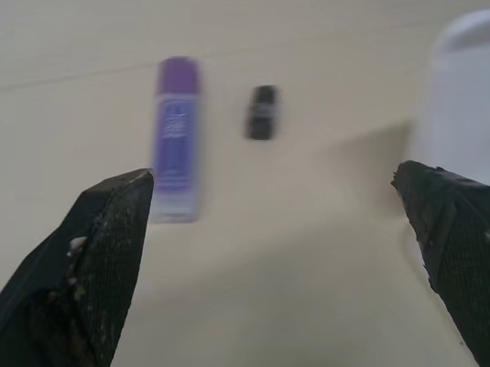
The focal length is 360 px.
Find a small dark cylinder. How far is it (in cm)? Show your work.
Location: (264, 111)
Edges: (248, 112), (276, 113)
Span in the image = √((276 - 248)² + (113 - 112)²) = 28 px
Actual span ≈ 1.7 cm
Depth = focal length · actual span / span in the image = 360 · 1.7 / 28 = 21.9 cm
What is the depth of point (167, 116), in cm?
20.5
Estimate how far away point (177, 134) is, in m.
0.197
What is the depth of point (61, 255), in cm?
6.0
